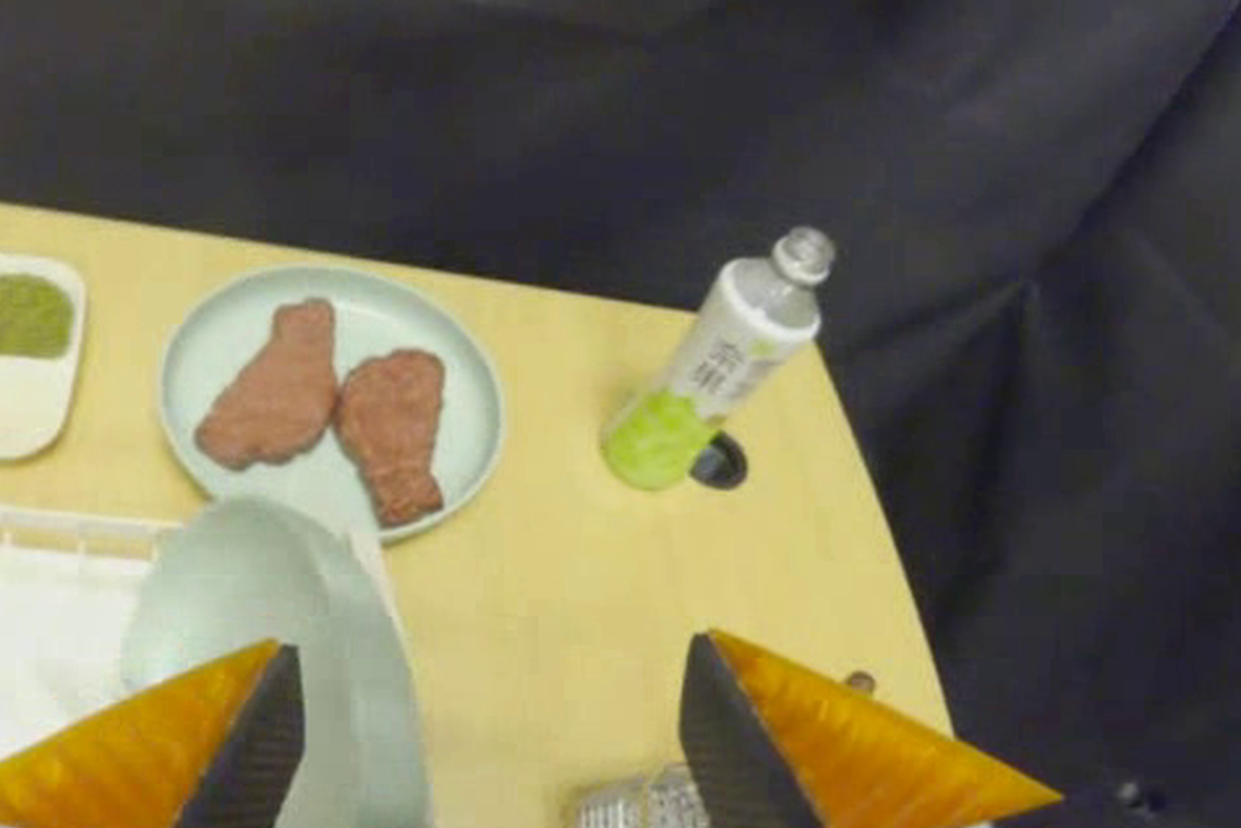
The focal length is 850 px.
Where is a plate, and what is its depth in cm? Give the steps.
Pixel: (387, 319)
Opposite edges: (165, 351), (500, 442)
Span in the image = sqrt((500 - 165)^2 + (442 - 351)^2) = 347 px
True span ≈ 21.4 cm
Distance = focal length * true span / span in the image = 850 * 21.4 / 347 = 52.4 cm
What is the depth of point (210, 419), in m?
0.45
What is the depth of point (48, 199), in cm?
62.5
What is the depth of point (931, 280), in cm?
82.7
